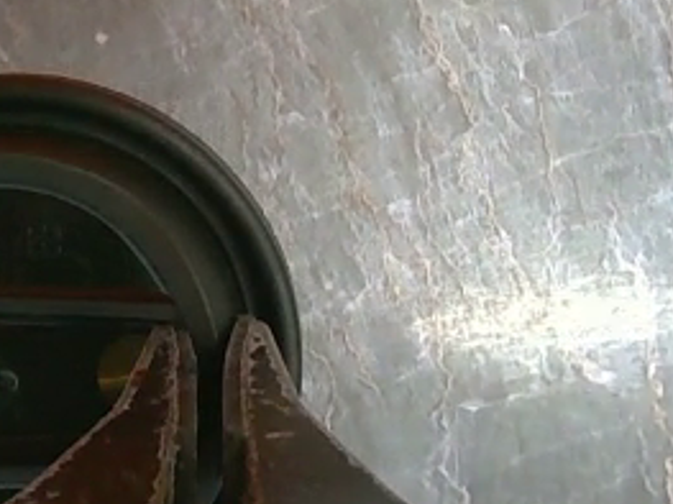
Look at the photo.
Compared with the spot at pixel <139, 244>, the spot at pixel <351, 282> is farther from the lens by 14.1 centimetres.
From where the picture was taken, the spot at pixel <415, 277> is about 28.1 centimetres away.
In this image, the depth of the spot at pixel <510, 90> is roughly 27.5 centimetres.
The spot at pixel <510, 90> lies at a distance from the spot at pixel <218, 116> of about 7.9 centimetres.
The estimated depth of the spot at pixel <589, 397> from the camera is 29.0 centimetres.
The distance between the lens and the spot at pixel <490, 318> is 28.4 centimetres.
